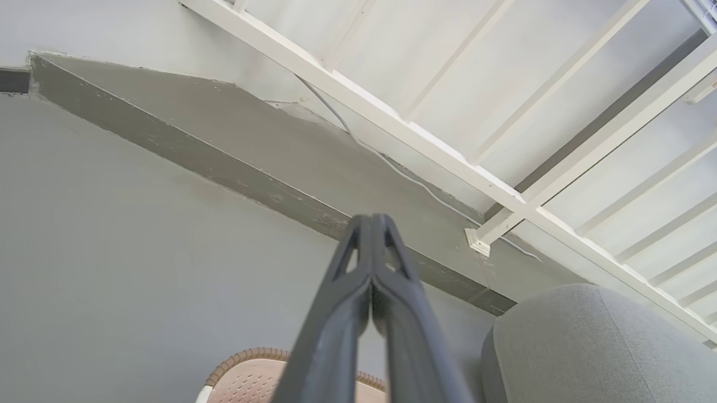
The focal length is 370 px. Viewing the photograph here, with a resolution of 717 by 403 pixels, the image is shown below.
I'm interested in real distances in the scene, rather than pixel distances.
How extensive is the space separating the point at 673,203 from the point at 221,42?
3.902ft

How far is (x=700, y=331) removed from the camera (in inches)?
47.31

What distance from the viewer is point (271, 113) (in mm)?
852

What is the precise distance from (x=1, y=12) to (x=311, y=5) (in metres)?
0.536

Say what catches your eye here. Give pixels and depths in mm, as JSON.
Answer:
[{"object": "laundry basket", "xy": [241, 389], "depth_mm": 415}]

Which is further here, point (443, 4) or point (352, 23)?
point (443, 4)

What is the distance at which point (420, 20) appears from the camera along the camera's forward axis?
871mm

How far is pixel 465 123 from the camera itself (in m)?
1.004

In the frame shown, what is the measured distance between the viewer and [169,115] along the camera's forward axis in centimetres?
65.0

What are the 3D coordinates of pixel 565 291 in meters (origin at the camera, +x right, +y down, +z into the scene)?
(0.376, 0.163, 0.657)

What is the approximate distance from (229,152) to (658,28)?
0.939 meters

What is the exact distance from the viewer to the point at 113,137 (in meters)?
0.641

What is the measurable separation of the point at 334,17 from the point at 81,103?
552 mm

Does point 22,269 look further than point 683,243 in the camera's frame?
No

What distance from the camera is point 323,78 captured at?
2.331 feet

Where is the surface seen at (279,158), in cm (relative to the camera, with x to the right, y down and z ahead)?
(-16.4, -9.0, 75.6)

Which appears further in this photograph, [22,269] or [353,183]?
[353,183]

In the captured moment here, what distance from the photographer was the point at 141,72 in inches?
26.82
